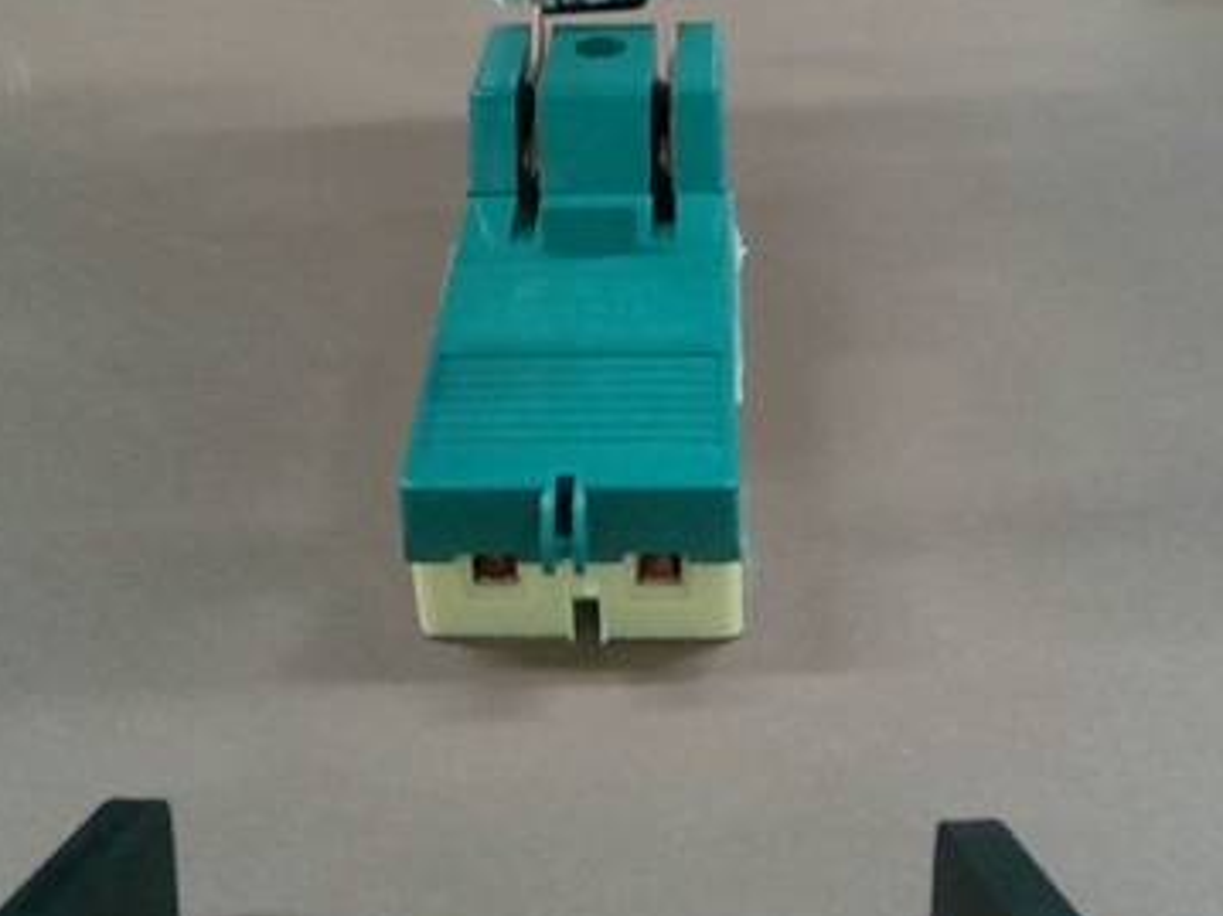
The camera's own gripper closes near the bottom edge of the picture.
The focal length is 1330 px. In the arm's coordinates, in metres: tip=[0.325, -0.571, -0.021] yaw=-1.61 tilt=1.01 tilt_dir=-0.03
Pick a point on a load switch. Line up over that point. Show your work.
Load switch: pixel (580, 372)
Where the gripper would land: (558, 881)
Offset right in the image ~ 0.004 m
Offset up in the image ~ 0.051 m
Image right, in the arm's axes = (cos(yaw), sin(yaw)) = (cos(-1.61), sin(-1.61)) = (-0.039, -0.999)
Image up, in the arm's axes = (-sin(yaw), cos(yaw)) = (0.999, -0.039)
Move = offset right * image right + offset up * image up = 0.004 * (-0.039, -0.999) + 0.051 * (0.999, -0.039) = (0.051, -0.006) m
Goal = tip + move = (0.325, -0.571) + (0.051, -0.006) = (0.376, -0.577) m
Length of the move = sqrt(0.051**2 + (-0.006)**2) = 0.051 m
Already lined up (within 0.02 m)? 0.051 >= 0.02, so no
